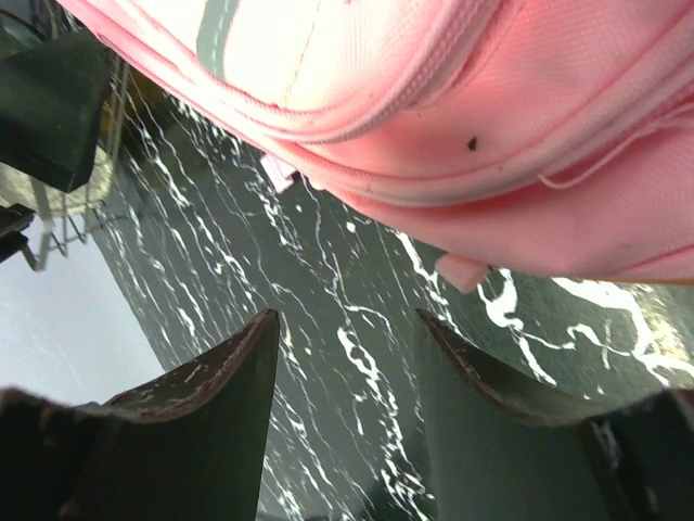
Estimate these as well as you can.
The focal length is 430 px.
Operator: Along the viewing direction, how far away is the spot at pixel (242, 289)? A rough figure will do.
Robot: Looks like 39 cm.
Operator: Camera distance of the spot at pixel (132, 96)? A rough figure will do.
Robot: The depth is 42 cm.
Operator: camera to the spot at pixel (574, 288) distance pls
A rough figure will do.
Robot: Around 18 cm.
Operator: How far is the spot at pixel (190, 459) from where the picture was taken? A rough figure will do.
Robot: About 7 cm.
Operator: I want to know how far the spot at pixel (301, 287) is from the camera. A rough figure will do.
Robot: Maybe 32 cm.
